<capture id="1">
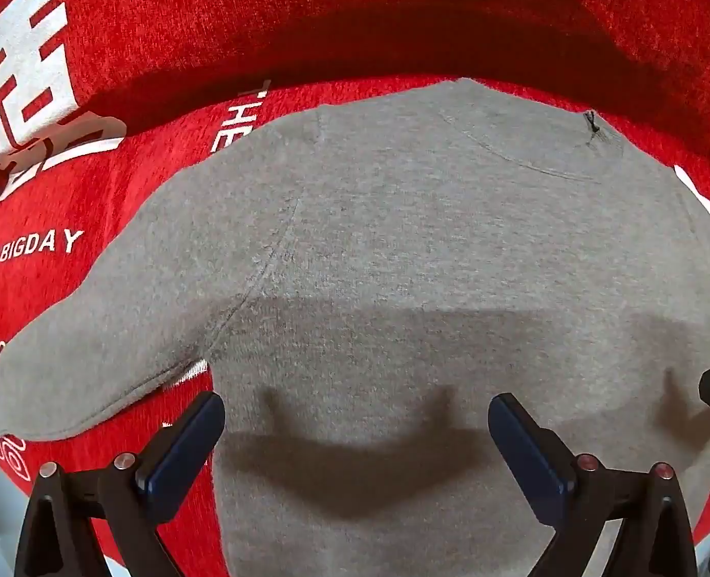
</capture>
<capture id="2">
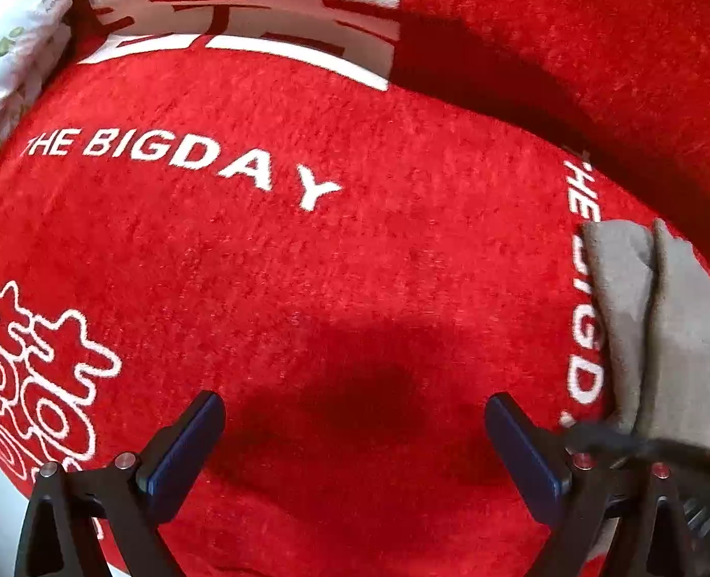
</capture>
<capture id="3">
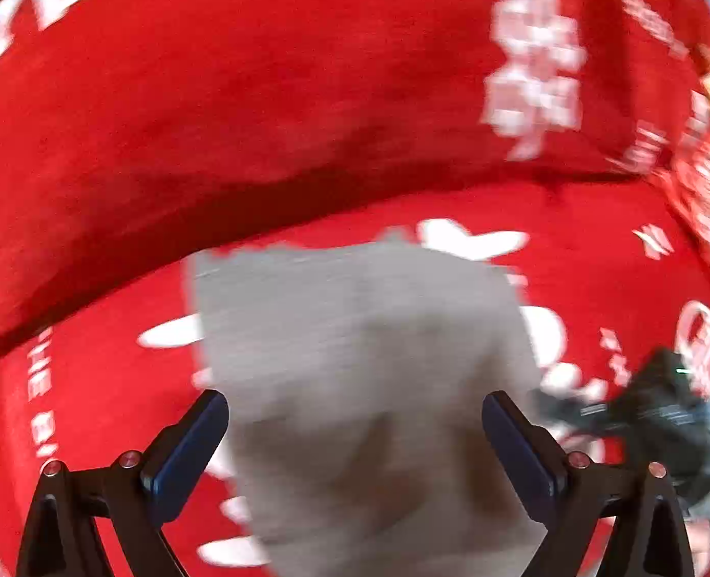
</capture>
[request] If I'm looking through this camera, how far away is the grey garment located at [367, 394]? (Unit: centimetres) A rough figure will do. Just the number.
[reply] 21
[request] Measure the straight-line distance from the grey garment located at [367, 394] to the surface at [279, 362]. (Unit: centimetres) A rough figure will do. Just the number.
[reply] 7
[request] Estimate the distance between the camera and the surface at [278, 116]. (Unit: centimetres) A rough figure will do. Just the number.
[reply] 16
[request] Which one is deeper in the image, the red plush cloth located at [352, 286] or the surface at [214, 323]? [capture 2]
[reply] red plush cloth located at [352, 286]
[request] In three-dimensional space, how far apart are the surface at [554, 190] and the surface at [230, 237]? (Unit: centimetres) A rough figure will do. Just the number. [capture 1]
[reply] 19
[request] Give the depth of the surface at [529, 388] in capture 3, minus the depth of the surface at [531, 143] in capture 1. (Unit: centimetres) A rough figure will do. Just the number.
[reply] 6
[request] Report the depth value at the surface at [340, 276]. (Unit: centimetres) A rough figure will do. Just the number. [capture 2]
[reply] 18
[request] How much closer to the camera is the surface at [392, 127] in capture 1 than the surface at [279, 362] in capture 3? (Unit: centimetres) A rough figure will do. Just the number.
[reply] 4
